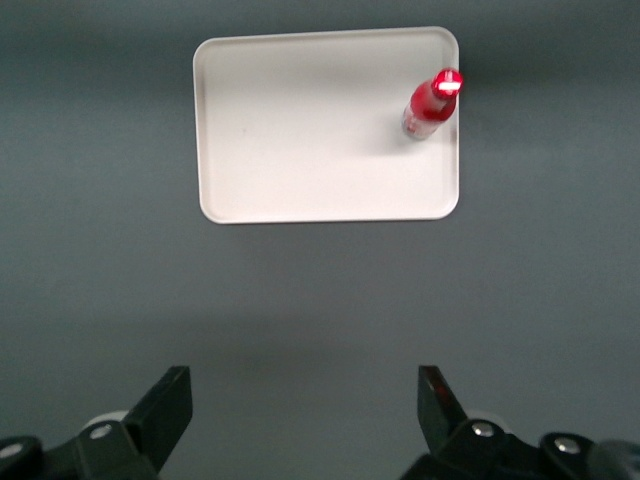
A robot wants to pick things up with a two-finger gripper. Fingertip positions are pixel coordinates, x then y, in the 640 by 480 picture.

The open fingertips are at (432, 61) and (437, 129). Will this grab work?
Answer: Yes

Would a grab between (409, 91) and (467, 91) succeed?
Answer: Yes

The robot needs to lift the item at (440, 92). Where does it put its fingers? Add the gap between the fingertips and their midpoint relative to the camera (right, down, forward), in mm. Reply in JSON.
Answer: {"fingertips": [[411, 74], [462, 122]], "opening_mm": 76, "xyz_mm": [122, -154, 416]}

